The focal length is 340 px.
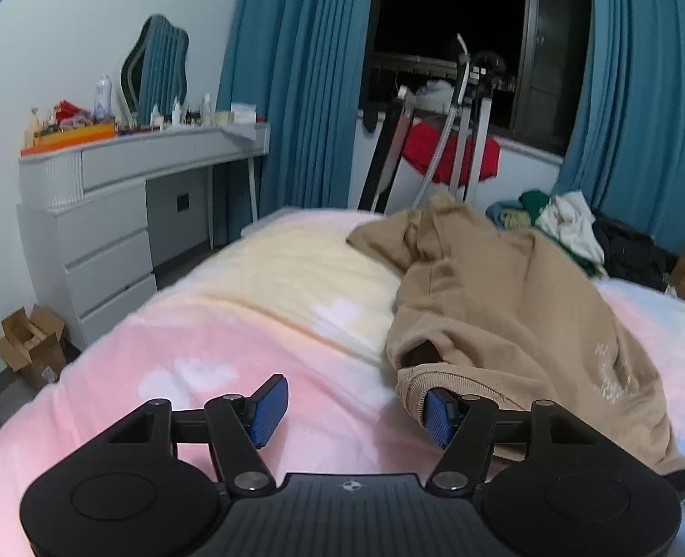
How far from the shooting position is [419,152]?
4.114ft

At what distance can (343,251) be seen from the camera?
0.413 meters

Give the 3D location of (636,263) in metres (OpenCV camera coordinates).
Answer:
(1.108, -0.080, 0.924)

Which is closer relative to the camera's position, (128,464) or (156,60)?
(128,464)

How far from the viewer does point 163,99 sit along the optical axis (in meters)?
1.376

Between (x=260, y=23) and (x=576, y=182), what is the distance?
195.4cm

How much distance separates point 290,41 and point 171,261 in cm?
150.6

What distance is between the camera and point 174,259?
1.904 meters

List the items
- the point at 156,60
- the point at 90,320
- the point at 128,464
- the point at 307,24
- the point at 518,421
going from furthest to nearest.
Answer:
the point at 307,24
the point at 156,60
the point at 90,320
the point at 518,421
the point at 128,464

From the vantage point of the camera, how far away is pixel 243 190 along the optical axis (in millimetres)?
2025

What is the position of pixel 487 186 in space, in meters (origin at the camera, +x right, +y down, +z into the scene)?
(0.708, -0.459, 1.521)

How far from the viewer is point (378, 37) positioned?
1.746 metres

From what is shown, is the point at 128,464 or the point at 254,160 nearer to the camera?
the point at 128,464

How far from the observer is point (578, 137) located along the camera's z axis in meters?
1.230

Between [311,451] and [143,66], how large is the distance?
5.760ft

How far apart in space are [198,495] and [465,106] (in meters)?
1.254

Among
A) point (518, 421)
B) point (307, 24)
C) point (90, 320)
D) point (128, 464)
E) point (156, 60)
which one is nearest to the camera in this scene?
point (128, 464)

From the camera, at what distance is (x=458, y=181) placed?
3.987 ft

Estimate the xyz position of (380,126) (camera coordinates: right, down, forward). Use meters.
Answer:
(0.197, -0.811, 1.678)

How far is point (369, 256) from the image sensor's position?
1.334ft

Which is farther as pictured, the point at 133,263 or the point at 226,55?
the point at 226,55

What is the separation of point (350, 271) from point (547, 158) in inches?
60.51

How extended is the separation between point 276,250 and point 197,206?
185.1cm
